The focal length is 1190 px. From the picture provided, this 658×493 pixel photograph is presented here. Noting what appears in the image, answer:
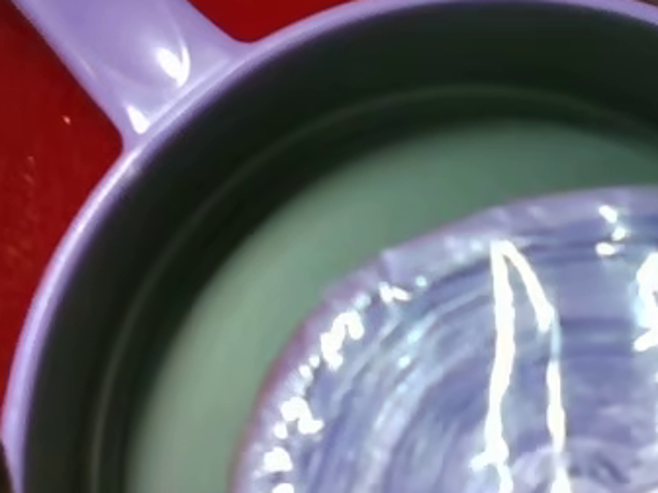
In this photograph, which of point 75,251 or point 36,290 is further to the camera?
point 36,290

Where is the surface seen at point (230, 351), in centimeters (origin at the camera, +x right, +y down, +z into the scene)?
(-1.7, 1.8, 21.0)

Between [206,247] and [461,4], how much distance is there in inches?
2.35

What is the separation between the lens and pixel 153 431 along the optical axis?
8.01 inches

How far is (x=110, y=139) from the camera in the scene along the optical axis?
0.22m

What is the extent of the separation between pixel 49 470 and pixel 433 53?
9.2 centimetres

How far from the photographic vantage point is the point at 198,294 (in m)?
0.21

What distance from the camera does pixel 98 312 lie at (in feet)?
0.62

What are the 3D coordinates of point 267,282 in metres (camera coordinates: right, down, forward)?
(-0.011, 0.006, 0.213)

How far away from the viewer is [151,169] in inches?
7.33

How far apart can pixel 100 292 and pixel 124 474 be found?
3.2 centimetres

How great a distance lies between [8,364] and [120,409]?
0.96 inches

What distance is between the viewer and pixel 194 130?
189mm

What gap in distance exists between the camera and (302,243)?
215 mm

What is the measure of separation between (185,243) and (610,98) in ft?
0.27

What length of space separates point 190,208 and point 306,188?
2.4cm

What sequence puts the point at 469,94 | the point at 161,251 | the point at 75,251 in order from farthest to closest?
the point at 469,94 → the point at 161,251 → the point at 75,251

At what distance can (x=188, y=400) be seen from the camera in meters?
0.21

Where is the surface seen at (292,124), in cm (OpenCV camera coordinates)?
(-0.6, -2.1, 20.7)

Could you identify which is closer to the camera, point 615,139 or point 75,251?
point 75,251

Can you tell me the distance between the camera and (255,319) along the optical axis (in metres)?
0.21

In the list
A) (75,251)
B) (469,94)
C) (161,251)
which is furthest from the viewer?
(469,94)

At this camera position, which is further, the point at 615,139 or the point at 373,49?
the point at 615,139
